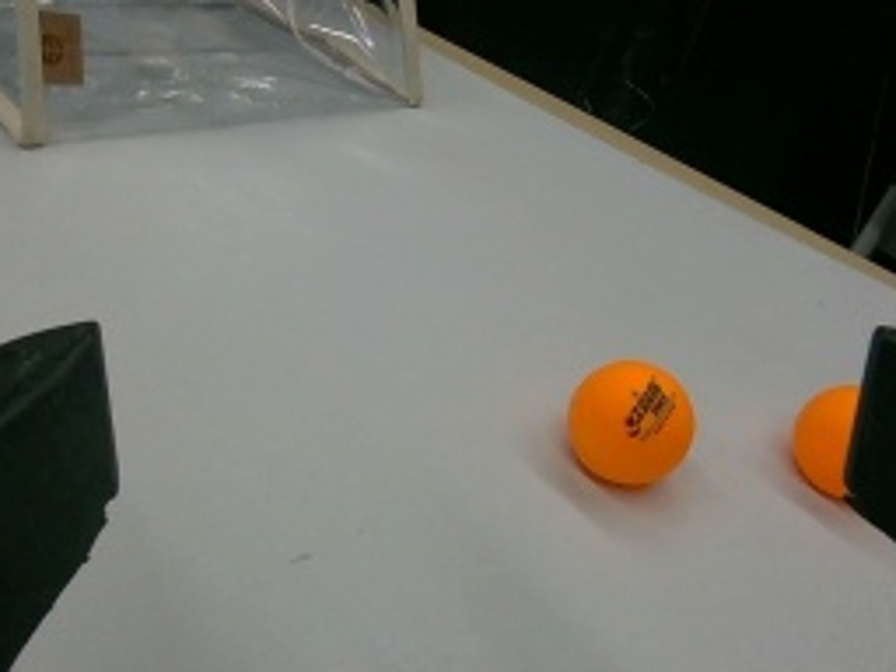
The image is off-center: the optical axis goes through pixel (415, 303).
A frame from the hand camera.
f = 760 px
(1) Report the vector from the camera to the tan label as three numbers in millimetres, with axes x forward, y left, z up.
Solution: (333, 157, 124)
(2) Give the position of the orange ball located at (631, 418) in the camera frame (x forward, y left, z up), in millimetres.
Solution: (231, -66, -35)
